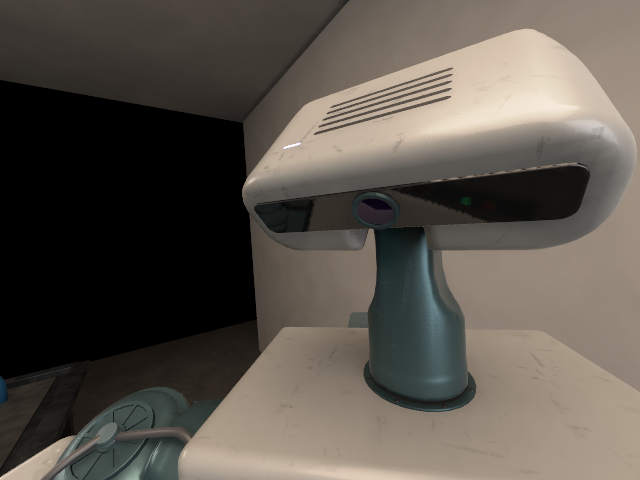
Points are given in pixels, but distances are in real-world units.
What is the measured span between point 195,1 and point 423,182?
80.64 inches

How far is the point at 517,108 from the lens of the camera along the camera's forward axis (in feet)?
0.29

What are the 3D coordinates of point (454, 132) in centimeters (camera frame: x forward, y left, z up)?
(9.7, -5.0, 4.0)

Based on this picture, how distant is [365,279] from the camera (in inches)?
61.39

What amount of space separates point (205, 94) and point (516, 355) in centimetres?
297.2

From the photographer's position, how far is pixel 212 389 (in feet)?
8.07

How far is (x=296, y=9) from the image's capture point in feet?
5.16

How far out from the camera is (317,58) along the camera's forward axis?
5.853 feet

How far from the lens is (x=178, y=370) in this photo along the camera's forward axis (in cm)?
284.1

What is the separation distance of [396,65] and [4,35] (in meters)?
2.42

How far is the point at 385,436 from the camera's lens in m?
0.15

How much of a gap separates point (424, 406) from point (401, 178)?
0.15m

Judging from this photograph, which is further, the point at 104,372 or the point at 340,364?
the point at 104,372

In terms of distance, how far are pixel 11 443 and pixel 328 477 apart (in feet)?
4.70

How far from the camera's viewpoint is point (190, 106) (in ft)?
8.84

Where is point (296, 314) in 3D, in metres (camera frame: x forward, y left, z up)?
(2.325, 0.209, -0.662)

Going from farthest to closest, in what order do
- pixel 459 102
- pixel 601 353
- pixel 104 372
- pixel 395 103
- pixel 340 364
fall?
pixel 104 372, pixel 601 353, pixel 340 364, pixel 395 103, pixel 459 102

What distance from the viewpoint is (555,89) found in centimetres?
9.0

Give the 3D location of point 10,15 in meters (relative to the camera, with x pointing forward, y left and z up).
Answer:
(1.502, 1.777, 1.289)

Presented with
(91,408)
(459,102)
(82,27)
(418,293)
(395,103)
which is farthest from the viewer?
(91,408)

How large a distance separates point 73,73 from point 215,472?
3.04 metres

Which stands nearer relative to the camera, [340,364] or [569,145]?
[569,145]

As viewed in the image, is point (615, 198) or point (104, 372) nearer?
point (615, 198)
